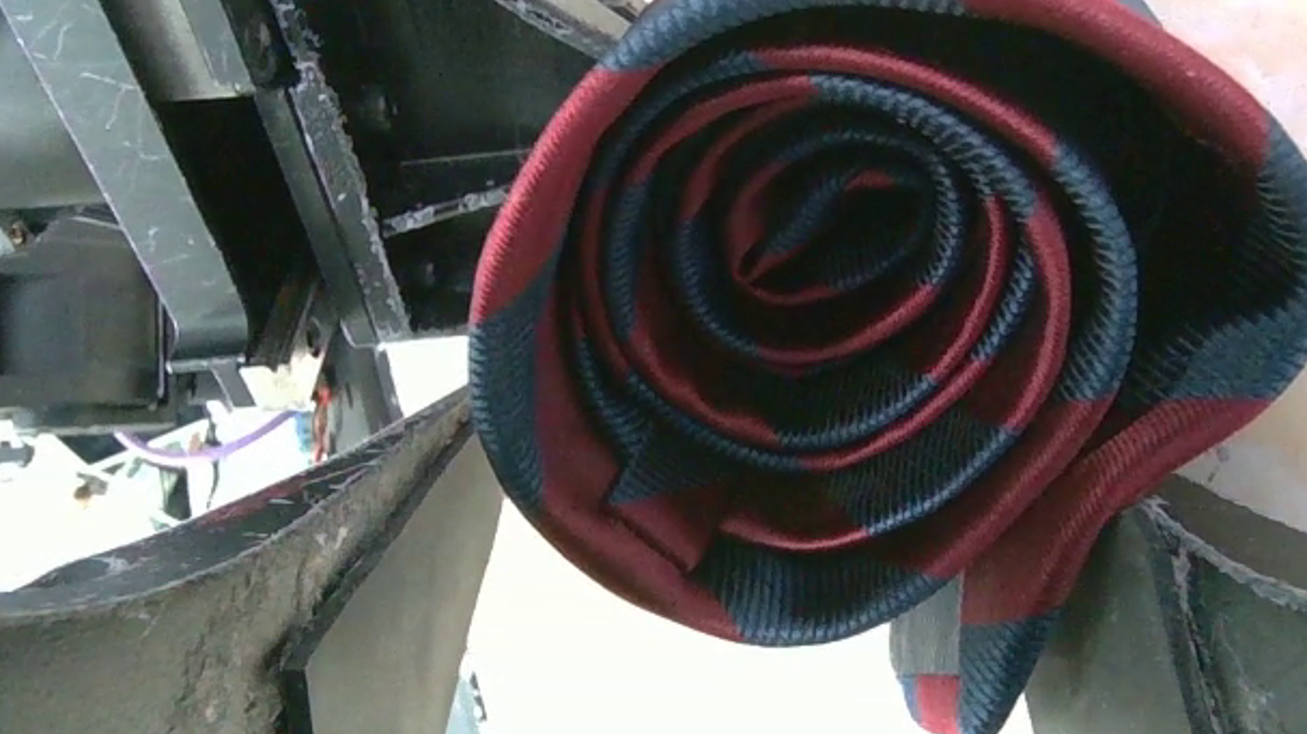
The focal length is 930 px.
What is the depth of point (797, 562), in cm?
9.9
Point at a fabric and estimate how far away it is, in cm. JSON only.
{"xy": [909, 272], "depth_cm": 9.7}
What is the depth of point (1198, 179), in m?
0.082
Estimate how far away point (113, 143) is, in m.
0.109
